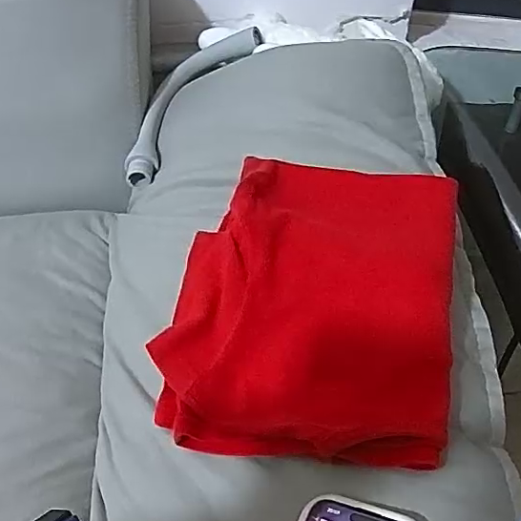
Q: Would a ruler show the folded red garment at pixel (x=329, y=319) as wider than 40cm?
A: no
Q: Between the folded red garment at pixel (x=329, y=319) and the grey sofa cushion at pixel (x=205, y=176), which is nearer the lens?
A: the folded red garment
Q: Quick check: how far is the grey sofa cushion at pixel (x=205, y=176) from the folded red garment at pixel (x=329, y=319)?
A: 187mm
